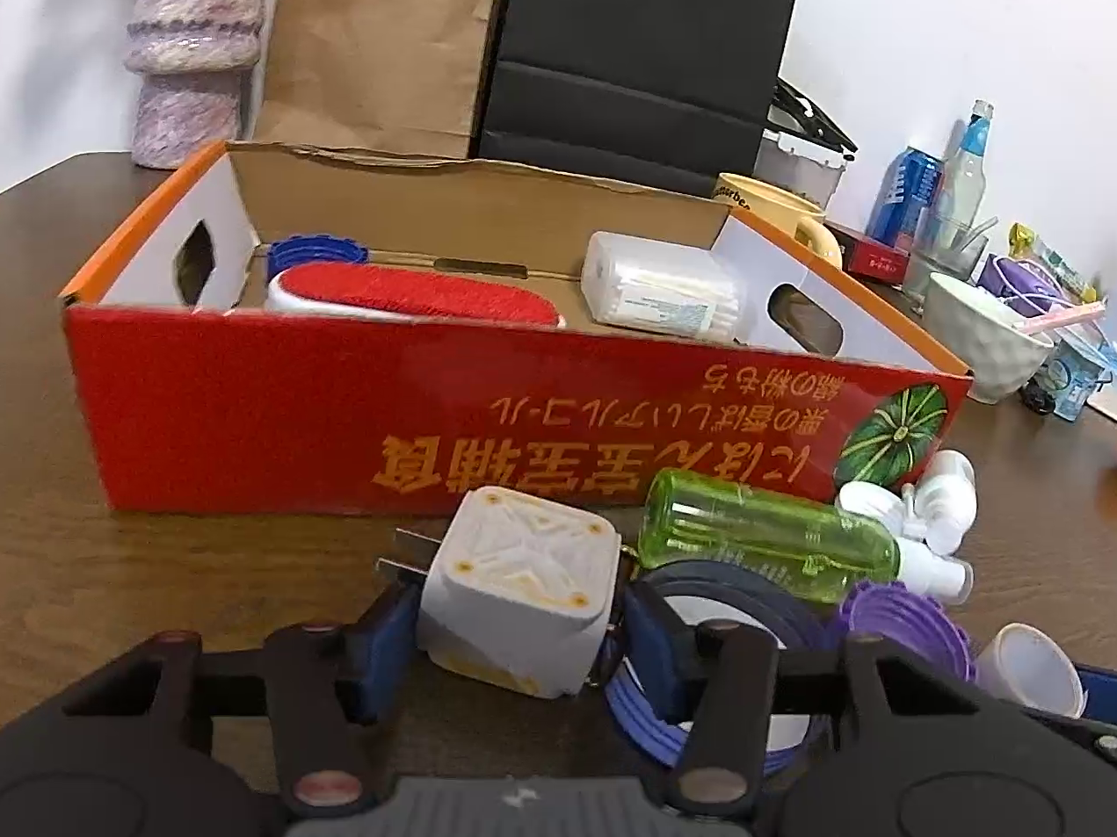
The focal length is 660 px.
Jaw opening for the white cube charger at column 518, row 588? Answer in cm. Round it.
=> About 4 cm.
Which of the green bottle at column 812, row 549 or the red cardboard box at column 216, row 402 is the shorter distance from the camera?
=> That's the red cardboard box.
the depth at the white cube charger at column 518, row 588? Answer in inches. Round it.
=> About 5 in from the camera.
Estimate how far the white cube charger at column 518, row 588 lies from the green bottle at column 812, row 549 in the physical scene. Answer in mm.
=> They're about 105 mm apart.
